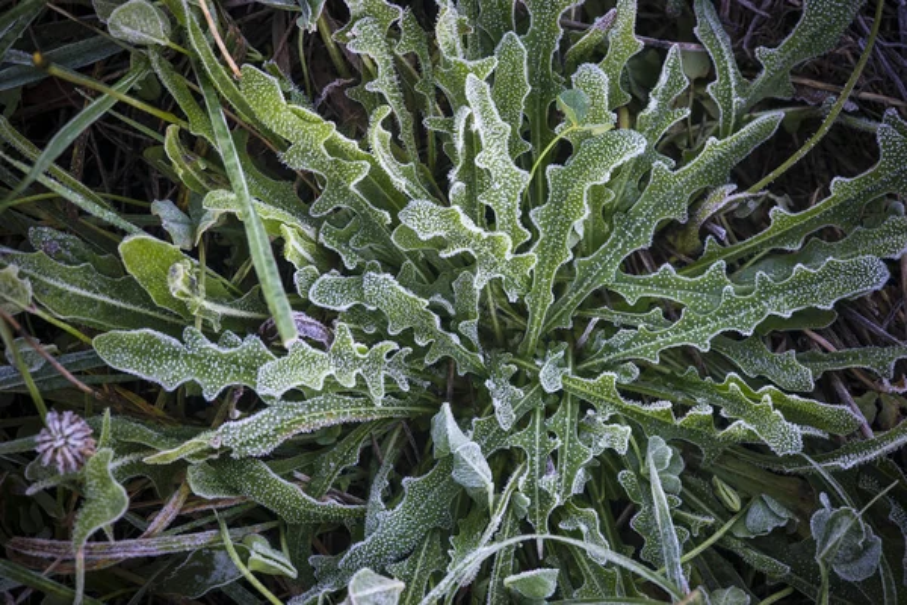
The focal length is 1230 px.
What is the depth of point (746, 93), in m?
0.417
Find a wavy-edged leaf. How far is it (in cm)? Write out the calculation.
Location: (750, 309)
Edges: (593, 357), (883, 266)
Size in pixels = √((883 - 593)² + (357 - 266)²) = 304 px
Actual size ≈ 9.7 cm
Distance from the camera = focal length · actual size / size in pixels = 1230 · 9.7 / 304 = 39.2 cm
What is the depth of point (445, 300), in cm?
40.3
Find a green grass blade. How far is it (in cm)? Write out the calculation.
Location: (253, 223)
Edges: (201, 77), (289, 344)
Size in pixels = √((289 - 201)² + (344 - 77)²) = 281 px
Actual size ≈ 7.5 cm
Distance from the camera = focal length · actual size / size in pixels = 1230 · 7.5 / 281 = 32.8 cm
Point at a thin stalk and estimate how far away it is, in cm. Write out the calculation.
Location: (105, 89)
Edges: (34, 59), (188, 126)
Size in pixels = √((188 - 34)² + (126 - 59)²) = 168 px
Actual size ≈ 5.0 cm
Distance from the camera = focal length · actual size / size in pixels = 1230 · 5.0 / 168 = 36.6 cm
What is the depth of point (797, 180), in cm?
45.0
